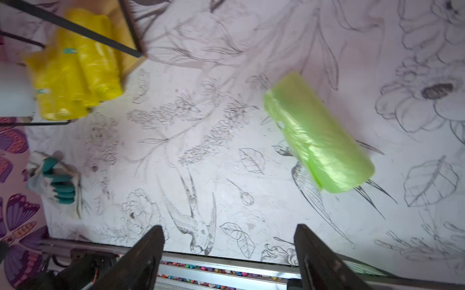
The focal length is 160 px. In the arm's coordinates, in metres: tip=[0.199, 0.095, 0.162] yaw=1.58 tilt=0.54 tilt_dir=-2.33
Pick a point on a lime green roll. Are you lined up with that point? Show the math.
Lime green roll: pixel (339, 166)
Spot straight below the gripper: (272, 168)
Offset right in the image ≈ 0.075 m
Offset up in the image ≈ 0.019 m
Image right, in the arm's axes = (cos(yaw), sin(yaw)) = (cos(1.58), sin(1.58)) = (-0.009, 1.000)
Image up, in the arm's axes = (-sin(yaw), cos(yaw)) = (-1.000, -0.009)
Move = offset right * image right + offset up * image up = 0.075 * (-0.009, 1.000) + 0.019 * (-1.000, -0.009) = (-0.020, 0.075) m
New position = tip + move = (0.199, 0.095) + (-0.020, 0.075) = (0.179, 0.170) m
Length of the move = sqrt((-0.020)^2 + 0.075^2) = 0.078 m
Lined up (within 0.02 m)? 0.078 >= 0.02, so no
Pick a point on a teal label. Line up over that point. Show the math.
Teal label: pixel (68, 50)
Spot straight below the gripper: (272, 168)
Offset right in the image ≈ -0.381 m
Offset up in the image ≈ 0.192 m
Image right, in the arm's axes = (cos(yaw), sin(yaw)) = (cos(1.58), sin(1.58)) = (-0.009, 1.000)
Image up, in the arm's axes = (-sin(yaw), cos(yaw)) = (-1.000, -0.009)
Move = offset right * image right + offset up * image up = -0.381 * (-0.009, 1.000) + 0.192 * (-1.000, -0.009) = (-0.189, -0.383) m
New position = tip + move = (0.199, 0.095) + (-0.189, -0.383) = (0.010, -0.288) m
Length of the move = sqrt((-0.189)^2 + (-0.383)^2) = 0.427 m
Already lined up (within 0.02 m)? 0.427 >= 0.02, so no
